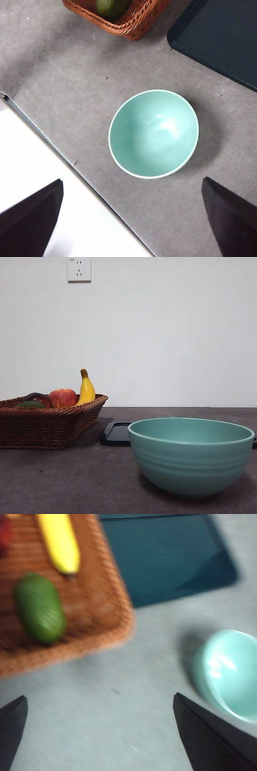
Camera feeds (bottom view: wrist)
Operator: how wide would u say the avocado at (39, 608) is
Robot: 2.0 in
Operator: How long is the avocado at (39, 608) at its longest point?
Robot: 3.4 in
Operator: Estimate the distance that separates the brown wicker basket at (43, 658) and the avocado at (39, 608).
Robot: 2.2 in
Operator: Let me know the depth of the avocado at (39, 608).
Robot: 10.3 in
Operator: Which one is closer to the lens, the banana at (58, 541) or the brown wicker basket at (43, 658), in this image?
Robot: the brown wicker basket
